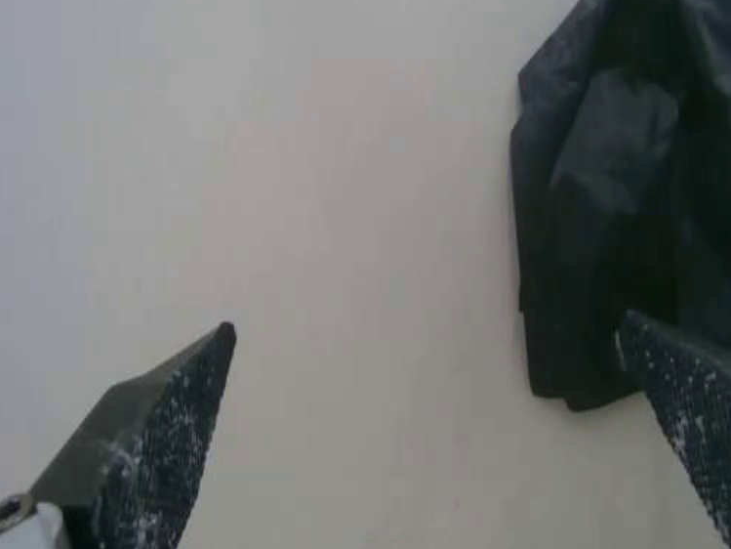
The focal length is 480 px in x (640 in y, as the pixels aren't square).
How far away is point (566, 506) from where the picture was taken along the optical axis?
529 mm

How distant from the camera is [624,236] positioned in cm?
41.9

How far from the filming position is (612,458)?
52.1 cm

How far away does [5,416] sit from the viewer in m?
0.52

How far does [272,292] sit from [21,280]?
10.34 inches

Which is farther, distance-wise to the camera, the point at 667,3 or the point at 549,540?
the point at 549,540

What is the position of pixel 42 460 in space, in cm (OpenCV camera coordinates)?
(-35.6, 15.4, 53.4)

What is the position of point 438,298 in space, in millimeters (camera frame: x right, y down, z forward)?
(78, 19, 501)

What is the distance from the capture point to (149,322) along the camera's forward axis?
0.51 metres

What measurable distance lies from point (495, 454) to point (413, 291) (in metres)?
0.17

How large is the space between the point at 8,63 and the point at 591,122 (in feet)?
1.85

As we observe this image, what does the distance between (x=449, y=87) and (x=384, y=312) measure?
0.602 feet

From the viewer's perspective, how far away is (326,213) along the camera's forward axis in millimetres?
494

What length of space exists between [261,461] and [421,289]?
0.23 meters

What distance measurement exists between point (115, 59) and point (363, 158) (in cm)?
25.4

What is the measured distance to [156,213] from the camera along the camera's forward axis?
0.50 m

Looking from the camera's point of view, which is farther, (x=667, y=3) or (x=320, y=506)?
(x=320, y=506)

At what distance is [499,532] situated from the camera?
21.04 inches

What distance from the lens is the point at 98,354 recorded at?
52.0 centimetres

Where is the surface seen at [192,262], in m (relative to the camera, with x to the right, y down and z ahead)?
(-0.179, -0.009, 0.505)
